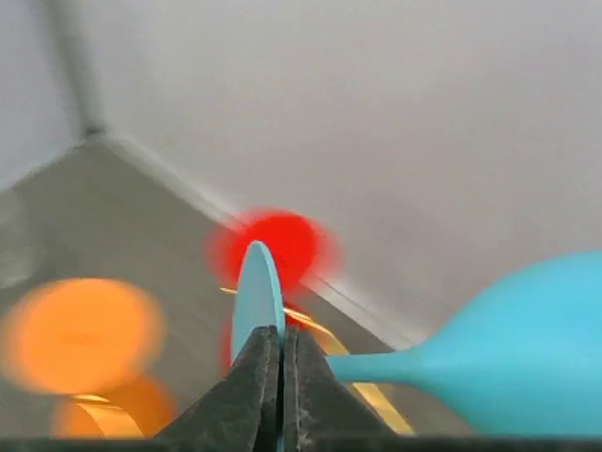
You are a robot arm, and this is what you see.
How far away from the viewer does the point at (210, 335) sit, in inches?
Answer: Approximately 25.5 in.
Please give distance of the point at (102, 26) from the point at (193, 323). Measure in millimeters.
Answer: Around 397 mm, point to point.
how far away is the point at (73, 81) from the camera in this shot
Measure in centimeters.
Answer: The depth is 85.4 cm.
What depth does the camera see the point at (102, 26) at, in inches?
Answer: Looks like 30.1 in.
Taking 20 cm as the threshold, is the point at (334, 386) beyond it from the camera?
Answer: no
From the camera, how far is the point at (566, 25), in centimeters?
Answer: About 37.7 cm from the camera.
